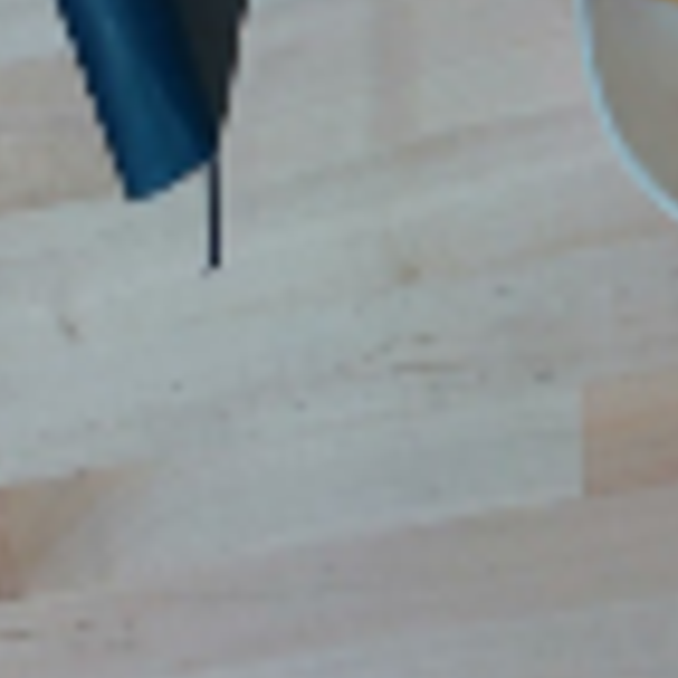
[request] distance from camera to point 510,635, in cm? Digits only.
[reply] 42.9
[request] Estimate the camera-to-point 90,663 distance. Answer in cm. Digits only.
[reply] 42.1
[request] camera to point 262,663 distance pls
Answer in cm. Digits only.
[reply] 42.4
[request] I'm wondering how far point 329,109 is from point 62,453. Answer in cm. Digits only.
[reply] 12.5
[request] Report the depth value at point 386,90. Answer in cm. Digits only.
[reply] 34.4
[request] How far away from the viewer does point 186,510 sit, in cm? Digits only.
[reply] 39.8
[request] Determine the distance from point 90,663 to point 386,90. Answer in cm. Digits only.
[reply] 19.0
